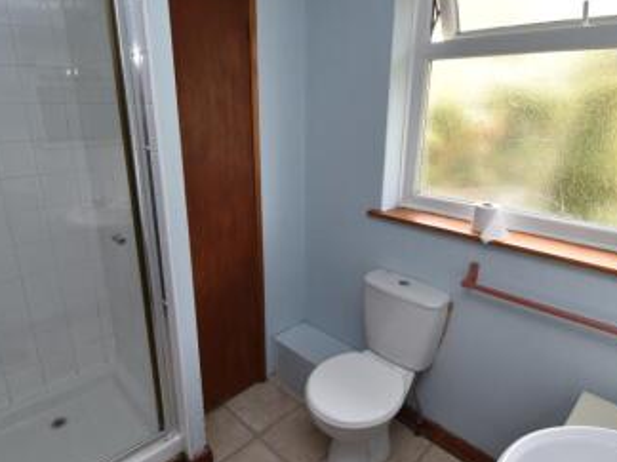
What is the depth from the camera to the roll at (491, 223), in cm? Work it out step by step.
Edges: (487, 202), (487, 243)
True size across the line of sight ≈ 15.8 cm
Size in pixels = 243 − 202 = 41 px
Focal length ≈ 380 px
Depth = focal length × true size / size in pixels = 380 × 15.8 / 41 = 146.4 cm
